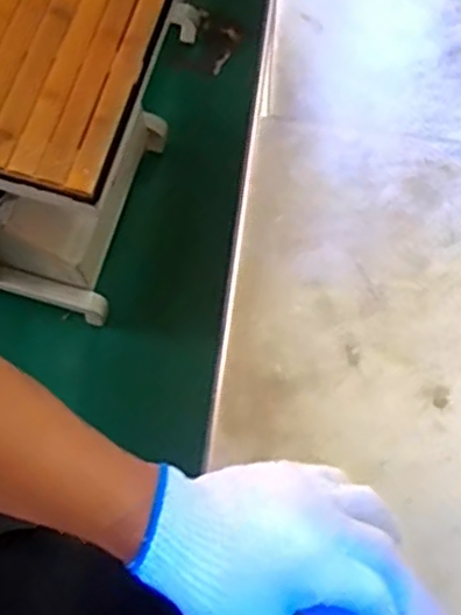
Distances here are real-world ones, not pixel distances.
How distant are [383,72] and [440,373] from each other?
0.860ft

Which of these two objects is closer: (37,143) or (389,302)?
(389,302)

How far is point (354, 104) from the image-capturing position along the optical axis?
2.122ft

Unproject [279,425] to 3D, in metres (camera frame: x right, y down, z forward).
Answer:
(0.034, 0.079, 0.555)

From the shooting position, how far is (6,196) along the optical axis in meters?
1.111

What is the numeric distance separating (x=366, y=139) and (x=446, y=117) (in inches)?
2.92

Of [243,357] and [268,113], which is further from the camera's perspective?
[268,113]

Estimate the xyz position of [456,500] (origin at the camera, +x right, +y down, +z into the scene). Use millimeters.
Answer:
(151, 127, 551)

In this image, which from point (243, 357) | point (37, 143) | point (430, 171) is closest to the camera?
point (243, 357)

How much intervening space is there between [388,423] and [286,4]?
0.370 m

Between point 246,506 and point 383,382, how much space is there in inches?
5.94

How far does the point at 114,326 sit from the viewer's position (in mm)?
1321

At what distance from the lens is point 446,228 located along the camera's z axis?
2.024 ft

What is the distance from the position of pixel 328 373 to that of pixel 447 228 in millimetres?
154

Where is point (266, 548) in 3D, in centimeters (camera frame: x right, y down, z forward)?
(2.0, 13.5, 46.5)

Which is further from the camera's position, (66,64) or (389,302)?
(66,64)

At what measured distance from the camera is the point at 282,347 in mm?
575

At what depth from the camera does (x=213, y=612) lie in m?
0.473

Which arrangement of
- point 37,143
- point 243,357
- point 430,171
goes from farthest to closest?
point 37,143
point 430,171
point 243,357

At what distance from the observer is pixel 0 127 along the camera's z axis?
882 mm

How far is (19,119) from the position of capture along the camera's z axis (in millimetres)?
894

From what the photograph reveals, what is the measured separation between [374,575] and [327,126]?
34.3 cm

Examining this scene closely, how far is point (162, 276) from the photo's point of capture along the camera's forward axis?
134.3 cm
